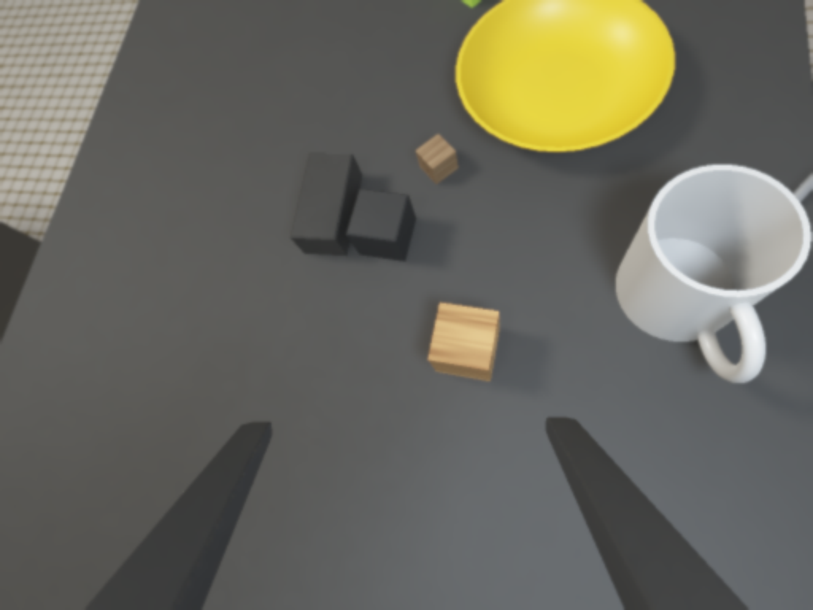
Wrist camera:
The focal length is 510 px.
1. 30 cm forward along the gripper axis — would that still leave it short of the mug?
No.
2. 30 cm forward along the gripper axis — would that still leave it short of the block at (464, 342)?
No.
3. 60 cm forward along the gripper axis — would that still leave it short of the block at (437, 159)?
No.
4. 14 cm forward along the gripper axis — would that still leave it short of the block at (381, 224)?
Yes.
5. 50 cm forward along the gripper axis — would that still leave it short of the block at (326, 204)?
No.
